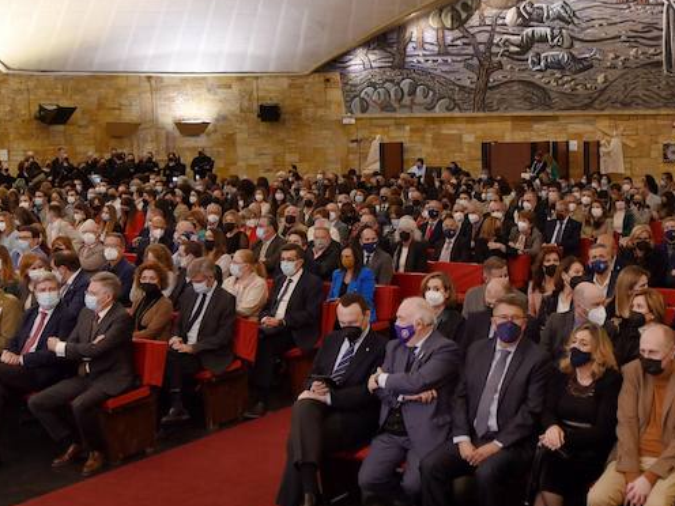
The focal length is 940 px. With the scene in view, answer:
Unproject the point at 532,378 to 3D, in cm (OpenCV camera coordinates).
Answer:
(99, 63, 469)

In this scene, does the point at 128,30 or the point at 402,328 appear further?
the point at 128,30

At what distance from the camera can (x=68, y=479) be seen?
6291 millimetres

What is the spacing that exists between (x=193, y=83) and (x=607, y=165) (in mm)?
11074

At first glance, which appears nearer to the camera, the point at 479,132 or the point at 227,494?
the point at 227,494

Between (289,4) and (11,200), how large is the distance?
34.7ft

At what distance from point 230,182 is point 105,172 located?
4.48m

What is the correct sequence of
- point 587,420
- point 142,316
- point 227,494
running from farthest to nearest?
1. point 142,316
2. point 227,494
3. point 587,420

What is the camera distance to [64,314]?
7028 millimetres

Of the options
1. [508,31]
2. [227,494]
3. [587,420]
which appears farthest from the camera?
[508,31]

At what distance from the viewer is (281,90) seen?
2591 cm

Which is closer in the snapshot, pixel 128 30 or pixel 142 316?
pixel 142 316

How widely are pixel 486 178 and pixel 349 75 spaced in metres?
9.70

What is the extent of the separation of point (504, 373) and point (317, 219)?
5459mm

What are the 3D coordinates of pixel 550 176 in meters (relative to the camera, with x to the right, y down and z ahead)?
(4.75, -1.70, 20.36)

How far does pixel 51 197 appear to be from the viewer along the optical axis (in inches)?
607

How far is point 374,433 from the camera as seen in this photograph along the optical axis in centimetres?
553

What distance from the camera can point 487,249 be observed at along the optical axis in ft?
32.6

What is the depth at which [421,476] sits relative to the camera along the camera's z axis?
485 cm

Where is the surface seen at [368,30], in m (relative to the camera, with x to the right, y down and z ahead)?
(0.86, -5.92, 24.79)

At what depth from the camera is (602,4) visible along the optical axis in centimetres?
2201

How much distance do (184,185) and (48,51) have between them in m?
8.50

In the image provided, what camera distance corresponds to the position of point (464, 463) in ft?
15.7
